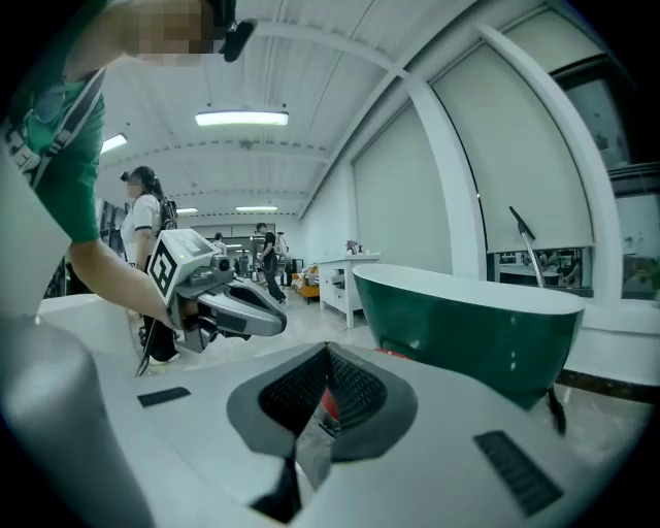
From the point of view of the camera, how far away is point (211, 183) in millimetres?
3116

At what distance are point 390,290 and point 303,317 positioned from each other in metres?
1.67

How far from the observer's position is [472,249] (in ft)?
2.77

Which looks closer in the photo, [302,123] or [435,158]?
[435,158]

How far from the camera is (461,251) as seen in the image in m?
0.93

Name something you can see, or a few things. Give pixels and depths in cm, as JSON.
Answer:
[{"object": "dark green bathtub", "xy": [464, 324], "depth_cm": 42.1}]

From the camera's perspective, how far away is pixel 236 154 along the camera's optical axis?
6.979 ft

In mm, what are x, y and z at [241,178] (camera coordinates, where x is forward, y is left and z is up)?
(3250, 2117, 2168)

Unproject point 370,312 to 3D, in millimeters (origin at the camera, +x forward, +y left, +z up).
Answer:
(857, -244, -263)

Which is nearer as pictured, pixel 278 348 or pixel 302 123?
pixel 278 348

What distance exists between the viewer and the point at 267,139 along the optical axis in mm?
2163

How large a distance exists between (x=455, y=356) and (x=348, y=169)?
2936 mm

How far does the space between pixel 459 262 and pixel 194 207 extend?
5.86m

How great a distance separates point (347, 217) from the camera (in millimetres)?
2519

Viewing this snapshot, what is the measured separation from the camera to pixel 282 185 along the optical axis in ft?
12.63

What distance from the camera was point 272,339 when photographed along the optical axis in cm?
141.8

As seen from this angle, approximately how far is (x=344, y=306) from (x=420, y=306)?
3.986 feet

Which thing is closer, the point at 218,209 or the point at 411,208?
the point at 411,208
